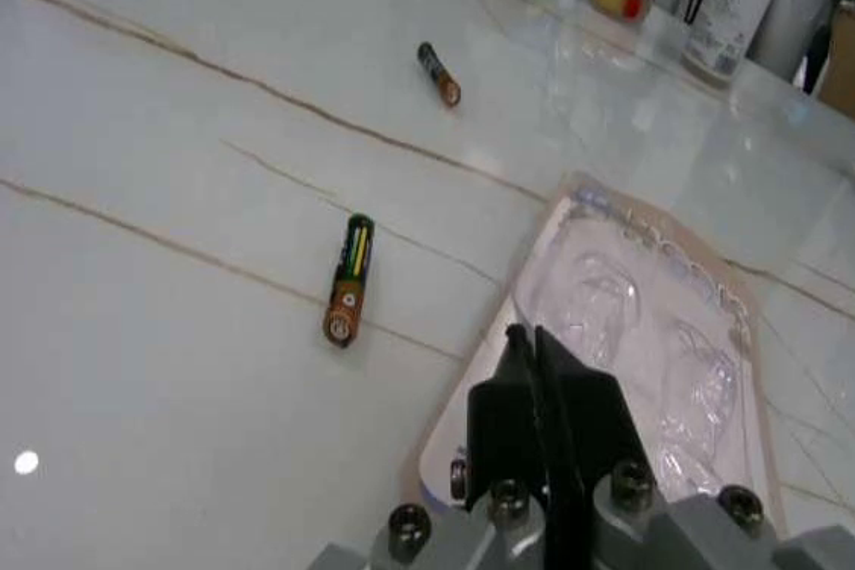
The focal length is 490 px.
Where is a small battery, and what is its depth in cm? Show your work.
Position in the image: (341, 322)
Edges: (336, 344), (366, 217)
Size in pixels = √((366 - 336)² + (344 - 217)²) = 130 px
Actual size ≈ 4.0 cm
Distance = focal length · actual size / size in pixels = 490 · 4.0 / 130 = 15.1 cm
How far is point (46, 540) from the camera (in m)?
0.10
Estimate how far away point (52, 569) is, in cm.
10.1
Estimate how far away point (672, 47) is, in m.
0.52
